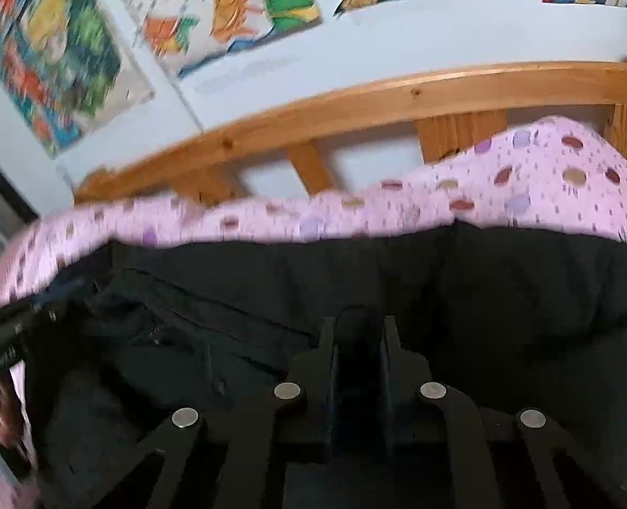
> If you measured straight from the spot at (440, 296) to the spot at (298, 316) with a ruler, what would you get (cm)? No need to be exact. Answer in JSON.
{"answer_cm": 6}
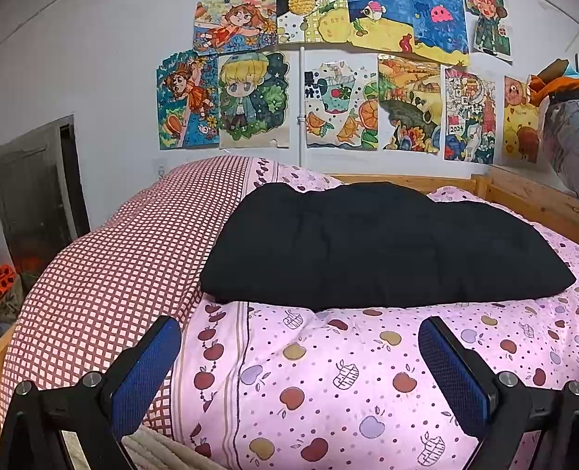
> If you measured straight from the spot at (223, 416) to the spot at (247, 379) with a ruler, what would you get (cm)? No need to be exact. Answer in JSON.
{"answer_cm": 4}
